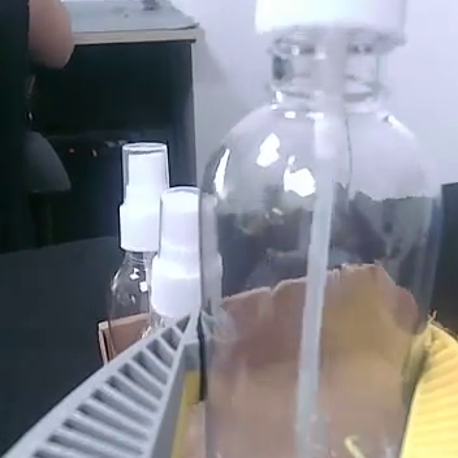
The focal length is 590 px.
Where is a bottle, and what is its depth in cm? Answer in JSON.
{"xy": [322, 188], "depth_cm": 9.1}
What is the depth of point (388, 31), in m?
0.091
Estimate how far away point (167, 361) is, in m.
0.113
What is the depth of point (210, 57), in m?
1.709
